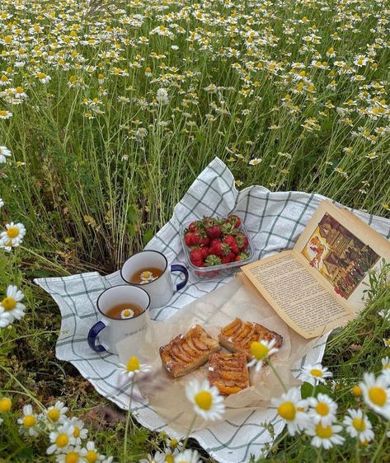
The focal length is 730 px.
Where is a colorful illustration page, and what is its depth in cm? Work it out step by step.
Location: (342, 253)
Edge pixels: (318, 207), (364, 306)
Size in the image = sqrt((364 - 318)^2 + (306 - 207)^2) = 109 px
Actual size: about 18.9 cm
Depth = focal length * actual size / size in the image = 730 * 18.9 / 109 = 126.6 cm
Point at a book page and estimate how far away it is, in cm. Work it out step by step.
Location: (297, 294)
Edge pixels: (253, 262), (336, 326)
Size in the image = sqrt((336 - 253)^2 + (326 - 262)^2) = 105 px
Actual size: about 18.3 cm
Depth = focal length * actual size / size in the image = 730 * 18.3 / 105 = 127.2 cm
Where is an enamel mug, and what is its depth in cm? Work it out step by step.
Location: (159, 283)
Edge pixels: (129, 258), (178, 290)
Size in the image = sqrt((178 - 129)^2 + (290 - 258)^2) = 59 px
Actual size: about 10.1 cm
Depth = focal length * actual size / size in the image = 730 * 10.1 / 59 = 125.0 cm
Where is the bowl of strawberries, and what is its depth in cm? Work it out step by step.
Location: (216, 245)
Edge pixels: (184, 250), (250, 240)
Size in the image = sqrt((250 - 184)^2 + (250 - 240)^2) = 67 px
Actual size: about 12.1 cm
Depth = focal length * actual size / size in the image = 730 * 12.1 / 67 = 131.8 cm
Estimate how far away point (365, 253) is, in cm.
123.0
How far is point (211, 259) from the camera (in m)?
1.31
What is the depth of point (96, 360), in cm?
118.3
